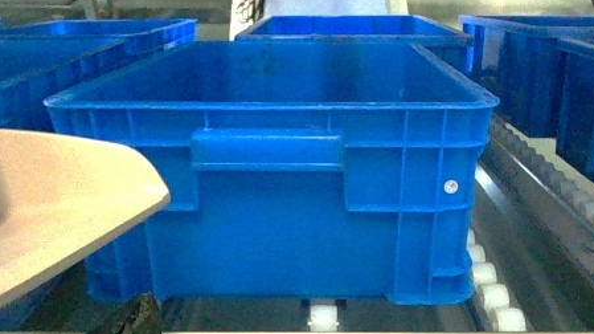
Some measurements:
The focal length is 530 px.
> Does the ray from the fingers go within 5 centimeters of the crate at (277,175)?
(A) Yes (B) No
(B) No
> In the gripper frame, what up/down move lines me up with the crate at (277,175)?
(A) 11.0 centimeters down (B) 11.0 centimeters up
(A) 11.0 centimeters down
